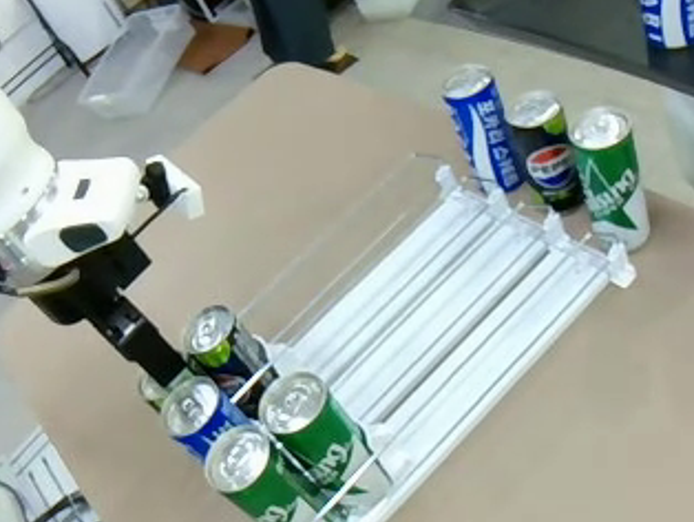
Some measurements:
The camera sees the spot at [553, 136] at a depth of 0.7 m.
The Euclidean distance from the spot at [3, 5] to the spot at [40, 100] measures 0.6 m.
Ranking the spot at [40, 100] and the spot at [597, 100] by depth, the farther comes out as the spot at [40, 100].
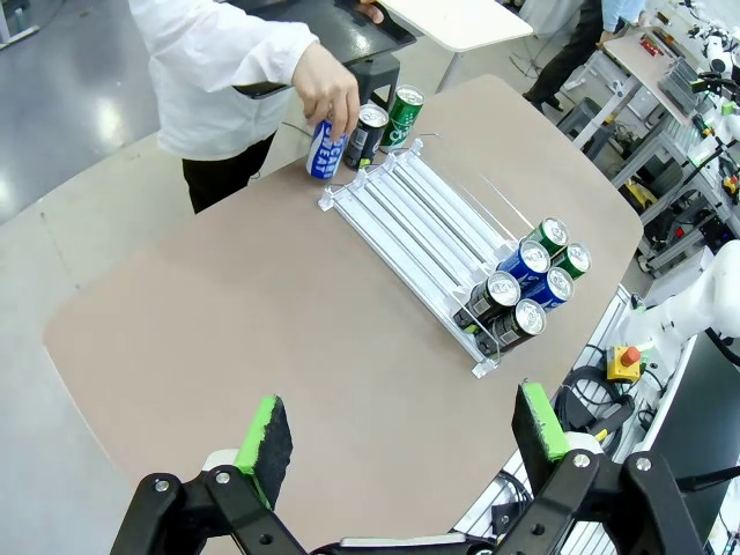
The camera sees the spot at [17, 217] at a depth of 1.3 m.
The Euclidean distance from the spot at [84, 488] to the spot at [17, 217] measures 1.2 m.
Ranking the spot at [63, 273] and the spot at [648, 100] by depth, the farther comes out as the spot at [648, 100].
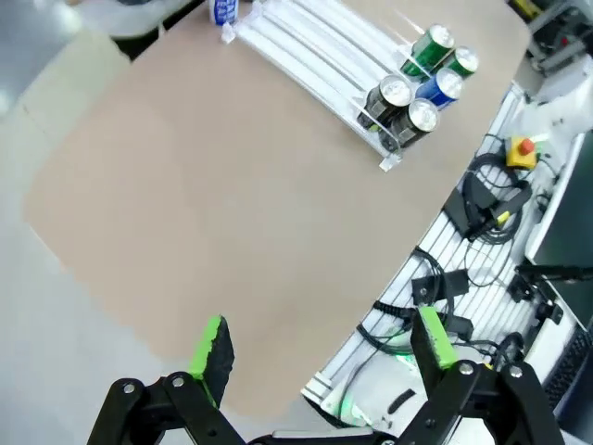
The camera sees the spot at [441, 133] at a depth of 0.6 m.
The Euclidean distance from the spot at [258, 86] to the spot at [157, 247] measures 0.3 m.
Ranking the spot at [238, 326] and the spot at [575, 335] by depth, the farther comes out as the spot at [575, 335].
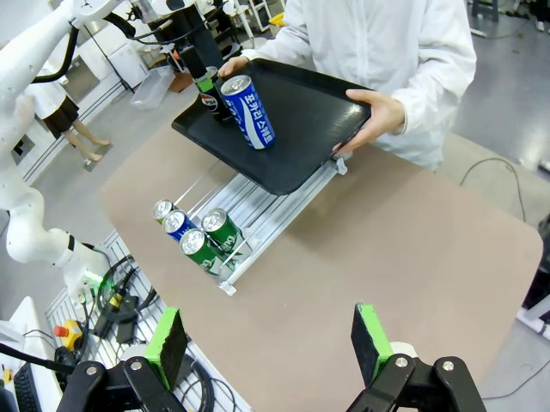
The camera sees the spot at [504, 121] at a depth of 1.7 m.
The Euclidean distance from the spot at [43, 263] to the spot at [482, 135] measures 3.9 m.
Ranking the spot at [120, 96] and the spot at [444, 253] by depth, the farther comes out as the spot at [120, 96].
